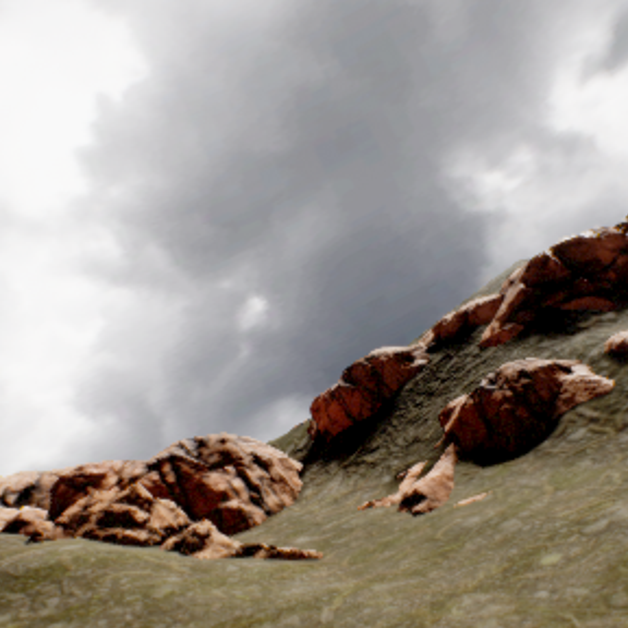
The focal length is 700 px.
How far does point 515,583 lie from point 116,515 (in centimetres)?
1648

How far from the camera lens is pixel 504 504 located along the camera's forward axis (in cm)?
2187

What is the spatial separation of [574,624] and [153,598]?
1101 centimetres

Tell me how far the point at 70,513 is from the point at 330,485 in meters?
12.6

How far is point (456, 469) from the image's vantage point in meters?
27.5

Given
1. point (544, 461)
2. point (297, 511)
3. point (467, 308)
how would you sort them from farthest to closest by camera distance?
1. point (467, 308)
2. point (297, 511)
3. point (544, 461)

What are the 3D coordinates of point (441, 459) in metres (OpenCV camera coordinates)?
(5.47, 6.26, 28.63)

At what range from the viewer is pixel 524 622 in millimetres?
13383

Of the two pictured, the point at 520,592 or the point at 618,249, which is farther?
the point at 618,249

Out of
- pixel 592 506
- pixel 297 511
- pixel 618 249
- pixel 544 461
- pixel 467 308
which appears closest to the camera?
pixel 592 506

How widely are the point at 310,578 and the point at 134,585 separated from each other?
493cm

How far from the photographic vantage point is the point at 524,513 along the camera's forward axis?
20.2 m

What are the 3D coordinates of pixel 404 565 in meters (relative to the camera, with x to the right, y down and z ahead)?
(2.65, 7.32, 19.32)

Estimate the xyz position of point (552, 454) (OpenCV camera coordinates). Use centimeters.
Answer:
(868, 518, 2420)

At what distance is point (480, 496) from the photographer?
23.8 meters

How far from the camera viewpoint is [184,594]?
18730mm

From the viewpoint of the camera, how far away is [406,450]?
33608 millimetres

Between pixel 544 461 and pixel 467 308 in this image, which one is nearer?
pixel 544 461

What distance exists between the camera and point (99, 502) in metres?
28.2

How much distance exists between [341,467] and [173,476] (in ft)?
28.0

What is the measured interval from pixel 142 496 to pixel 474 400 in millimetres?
14291

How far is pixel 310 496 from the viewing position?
3492 cm

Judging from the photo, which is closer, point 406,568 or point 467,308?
point 406,568
